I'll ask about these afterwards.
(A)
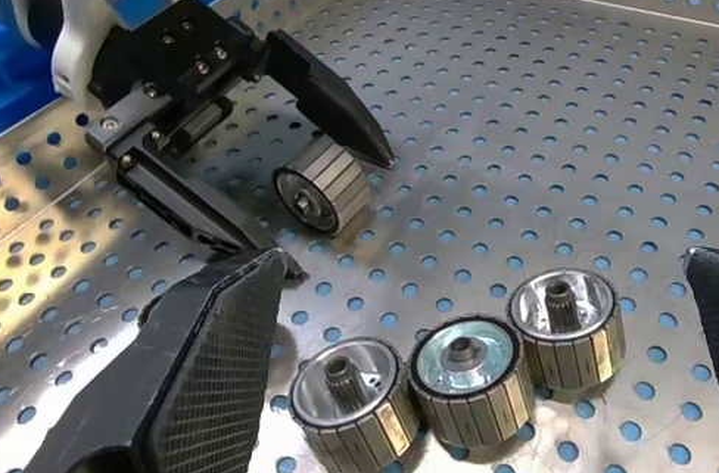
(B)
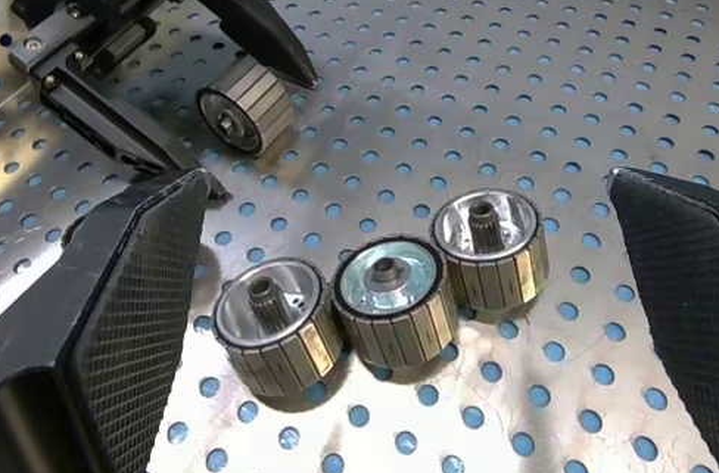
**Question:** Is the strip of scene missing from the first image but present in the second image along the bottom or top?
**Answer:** bottom

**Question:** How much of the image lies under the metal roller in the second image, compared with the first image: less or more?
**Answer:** more

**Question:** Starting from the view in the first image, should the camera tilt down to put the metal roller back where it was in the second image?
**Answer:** yes

